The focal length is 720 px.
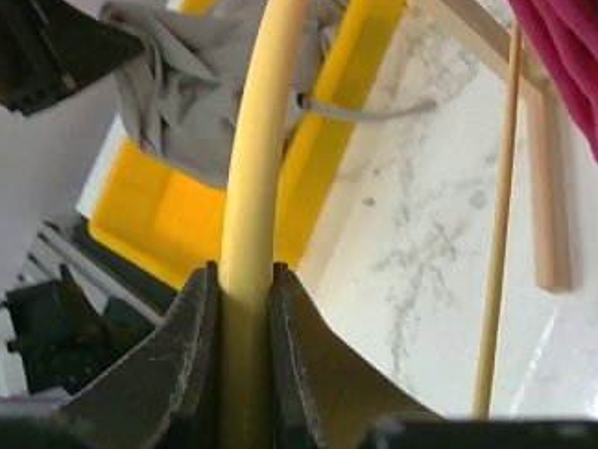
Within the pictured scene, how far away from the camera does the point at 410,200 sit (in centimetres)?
54.9

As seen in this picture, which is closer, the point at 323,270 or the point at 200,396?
the point at 200,396

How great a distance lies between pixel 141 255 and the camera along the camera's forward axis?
2.144 ft

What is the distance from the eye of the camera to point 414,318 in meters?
0.519

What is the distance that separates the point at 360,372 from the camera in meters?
0.094

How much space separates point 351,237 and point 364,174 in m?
0.052

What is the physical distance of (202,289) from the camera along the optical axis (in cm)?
12.9

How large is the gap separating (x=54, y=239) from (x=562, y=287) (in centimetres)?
63.6

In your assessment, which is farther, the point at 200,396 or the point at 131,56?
the point at 131,56

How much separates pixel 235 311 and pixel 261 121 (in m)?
0.036

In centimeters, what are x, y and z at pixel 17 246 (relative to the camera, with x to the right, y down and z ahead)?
(-35.6, 2.8, 89.4)

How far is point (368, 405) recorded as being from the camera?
0.082 m

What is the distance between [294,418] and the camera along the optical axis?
7.8cm

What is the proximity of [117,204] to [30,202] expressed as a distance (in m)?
0.224

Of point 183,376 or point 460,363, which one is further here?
point 460,363

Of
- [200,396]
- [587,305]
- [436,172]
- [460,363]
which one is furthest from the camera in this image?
[436,172]

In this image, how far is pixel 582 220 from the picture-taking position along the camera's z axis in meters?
0.460

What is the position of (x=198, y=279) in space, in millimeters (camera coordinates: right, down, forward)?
(-19, 10, 135)

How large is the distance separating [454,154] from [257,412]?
17.44 inches

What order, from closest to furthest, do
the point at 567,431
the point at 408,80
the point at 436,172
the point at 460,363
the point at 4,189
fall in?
the point at 567,431 → the point at 460,363 → the point at 436,172 → the point at 408,80 → the point at 4,189

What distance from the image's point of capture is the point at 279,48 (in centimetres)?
14.0

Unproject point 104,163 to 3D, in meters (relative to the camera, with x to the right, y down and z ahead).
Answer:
(-0.236, -0.074, 0.858)

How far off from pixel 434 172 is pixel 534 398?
0.175 m
